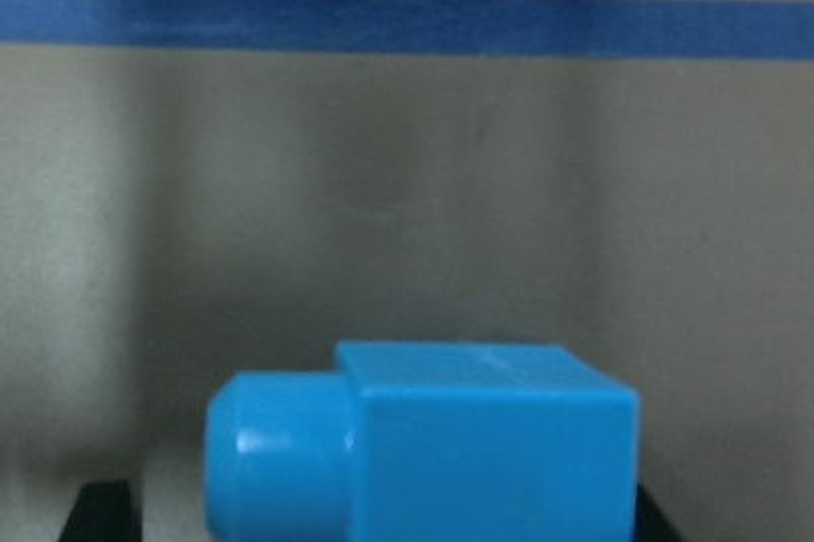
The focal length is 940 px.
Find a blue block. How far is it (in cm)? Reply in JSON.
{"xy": [461, 476], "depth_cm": 12.3}
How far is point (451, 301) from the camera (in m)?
0.156
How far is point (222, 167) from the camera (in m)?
0.153
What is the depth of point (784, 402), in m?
0.161
